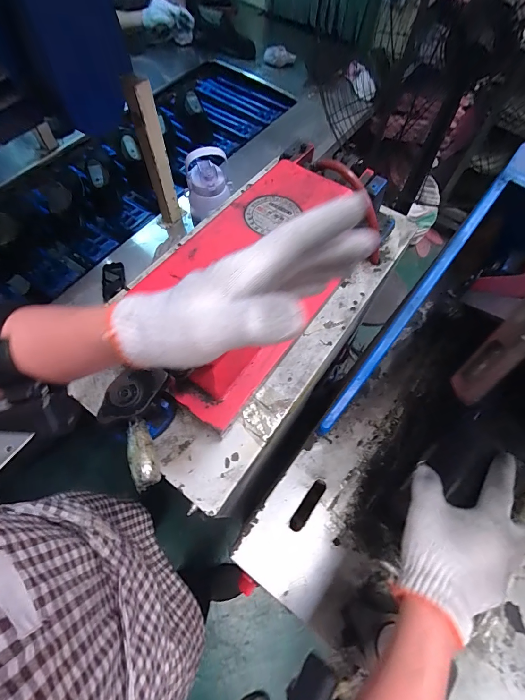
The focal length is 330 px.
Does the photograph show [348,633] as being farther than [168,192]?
No

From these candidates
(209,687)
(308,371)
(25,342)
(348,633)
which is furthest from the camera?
(209,687)

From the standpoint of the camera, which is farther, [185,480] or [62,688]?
[185,480]

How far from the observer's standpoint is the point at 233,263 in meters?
0.205

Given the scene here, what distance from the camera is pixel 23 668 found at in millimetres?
194

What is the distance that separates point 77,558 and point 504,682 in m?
0.527

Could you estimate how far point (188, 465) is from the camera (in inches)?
19.62

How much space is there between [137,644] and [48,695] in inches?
7.55

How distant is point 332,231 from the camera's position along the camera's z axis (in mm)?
206

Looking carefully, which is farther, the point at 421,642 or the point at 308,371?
the point at 308,371

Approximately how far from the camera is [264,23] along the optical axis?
1.452 meters

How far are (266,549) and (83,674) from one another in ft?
0.845

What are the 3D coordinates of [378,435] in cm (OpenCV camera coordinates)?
(18.7, 13.7, 52.7)

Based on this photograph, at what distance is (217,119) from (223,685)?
6.132ft

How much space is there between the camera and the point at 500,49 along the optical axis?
2.501ft

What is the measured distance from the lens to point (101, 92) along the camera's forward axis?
82.2 cm

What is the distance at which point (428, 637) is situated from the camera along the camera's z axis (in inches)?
10.25

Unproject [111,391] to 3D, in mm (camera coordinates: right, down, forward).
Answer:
(-218, 60, 474)

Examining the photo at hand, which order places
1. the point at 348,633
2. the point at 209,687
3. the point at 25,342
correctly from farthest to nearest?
the point at 209,687
the point at 348,633
the point at 25,342

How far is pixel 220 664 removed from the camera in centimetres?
106.1

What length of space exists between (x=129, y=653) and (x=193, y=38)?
1.730 metres

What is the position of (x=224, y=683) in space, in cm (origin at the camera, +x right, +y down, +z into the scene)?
(-12.0, 105.6, 104.1)

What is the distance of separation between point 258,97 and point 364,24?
0.682 meters
